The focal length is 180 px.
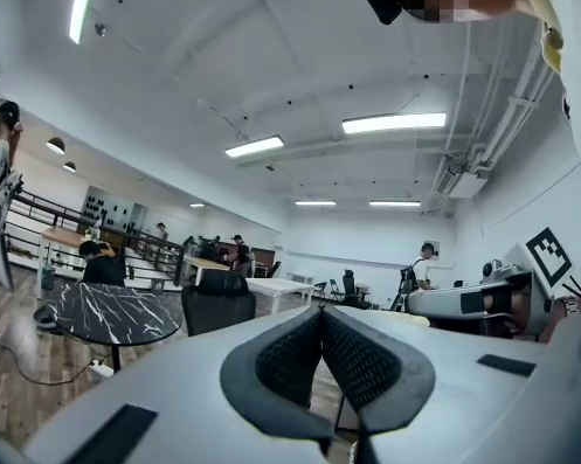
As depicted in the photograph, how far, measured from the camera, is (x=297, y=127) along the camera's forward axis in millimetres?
3359

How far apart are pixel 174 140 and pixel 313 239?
5.269 m

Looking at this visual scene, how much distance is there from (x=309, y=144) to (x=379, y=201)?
233.9 cm

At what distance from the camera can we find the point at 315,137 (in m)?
3.506

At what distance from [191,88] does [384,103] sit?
3628 mm

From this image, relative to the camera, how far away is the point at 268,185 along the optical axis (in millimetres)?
6169

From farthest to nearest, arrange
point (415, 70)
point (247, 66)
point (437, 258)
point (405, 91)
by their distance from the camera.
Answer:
point (437, 258)
point (247, 66)
point (405, 91)
point (415, 70)

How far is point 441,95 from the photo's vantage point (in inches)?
64.40

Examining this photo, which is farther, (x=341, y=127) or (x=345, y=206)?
(x=345, y=206)

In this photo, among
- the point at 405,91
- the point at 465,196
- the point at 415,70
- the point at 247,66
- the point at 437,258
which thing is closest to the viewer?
the point at 415,70

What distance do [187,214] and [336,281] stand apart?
21.818 ft

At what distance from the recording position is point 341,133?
3197mm

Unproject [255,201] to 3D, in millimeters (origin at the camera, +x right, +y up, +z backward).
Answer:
(-1176, 999, -5806)

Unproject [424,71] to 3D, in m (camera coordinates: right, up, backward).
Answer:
(1.814, 2.266, -1.446)

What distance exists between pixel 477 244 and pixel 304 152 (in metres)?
4.673

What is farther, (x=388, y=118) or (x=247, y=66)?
(x=247, y=66)

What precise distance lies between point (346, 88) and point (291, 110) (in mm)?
1137

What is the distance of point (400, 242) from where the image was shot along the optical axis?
16.642ft

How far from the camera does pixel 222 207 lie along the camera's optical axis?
478.4 centimetres

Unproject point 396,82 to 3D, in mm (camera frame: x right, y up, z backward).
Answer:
(1524, 2255, -1797)

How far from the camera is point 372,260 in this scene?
5433 millimetres

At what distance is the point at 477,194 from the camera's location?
8.723ft

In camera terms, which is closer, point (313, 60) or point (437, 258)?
point (313, 60)
